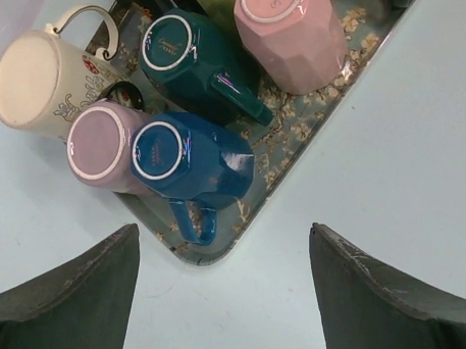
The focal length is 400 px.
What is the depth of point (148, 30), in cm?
32.9
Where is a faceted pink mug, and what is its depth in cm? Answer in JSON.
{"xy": [290, 28], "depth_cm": 28.8}
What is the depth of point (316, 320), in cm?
36.3
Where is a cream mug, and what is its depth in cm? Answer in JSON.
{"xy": [47, 79], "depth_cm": 37.9}
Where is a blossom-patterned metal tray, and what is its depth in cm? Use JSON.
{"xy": [366, 15], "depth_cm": 37.2}
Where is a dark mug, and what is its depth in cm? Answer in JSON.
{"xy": [195, 64], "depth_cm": 31.9}
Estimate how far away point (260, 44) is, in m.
0.30
